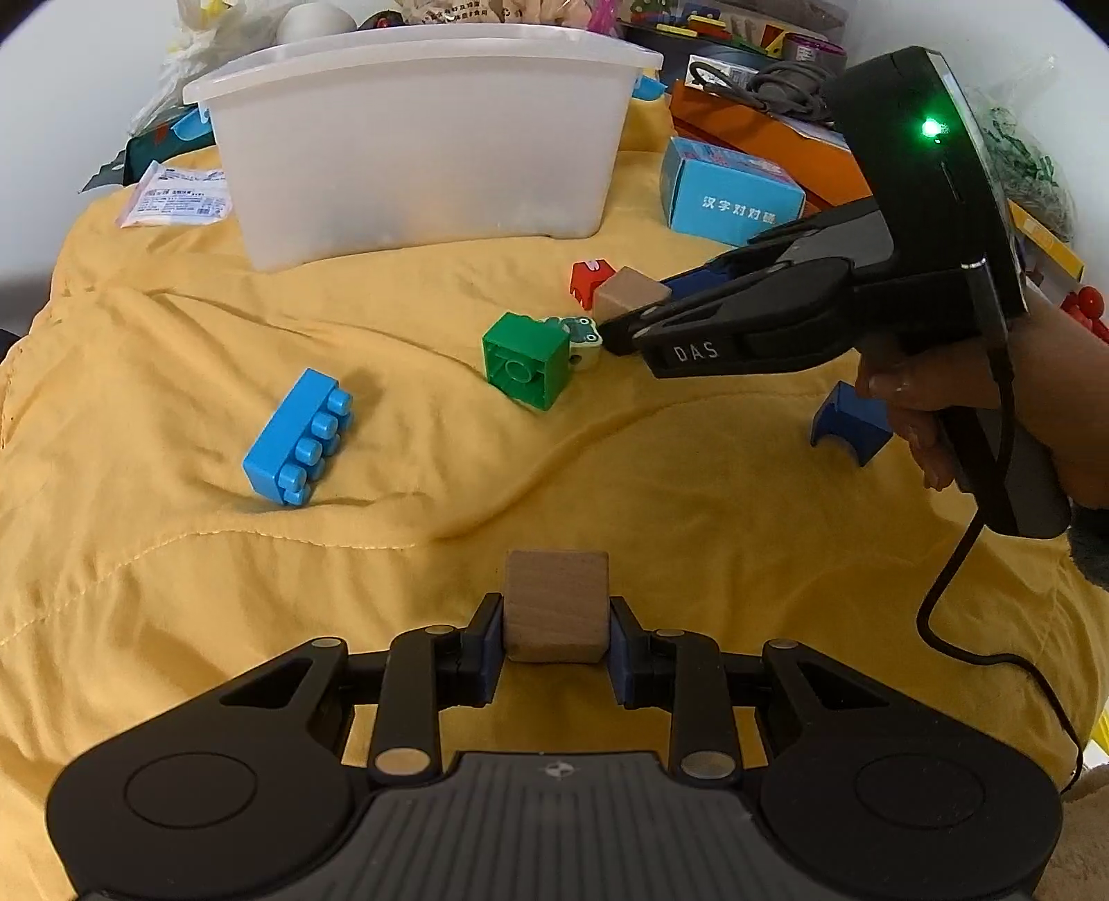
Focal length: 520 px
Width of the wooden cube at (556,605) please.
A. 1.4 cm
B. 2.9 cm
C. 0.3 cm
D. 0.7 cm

B.

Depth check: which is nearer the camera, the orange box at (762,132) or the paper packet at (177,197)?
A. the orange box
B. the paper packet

B.

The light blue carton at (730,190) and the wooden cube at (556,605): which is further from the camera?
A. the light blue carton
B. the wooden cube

A.

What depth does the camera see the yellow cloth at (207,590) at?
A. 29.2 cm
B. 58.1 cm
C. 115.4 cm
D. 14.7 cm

D.

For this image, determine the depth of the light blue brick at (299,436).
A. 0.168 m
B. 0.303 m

A.

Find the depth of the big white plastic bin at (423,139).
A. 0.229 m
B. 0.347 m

A.

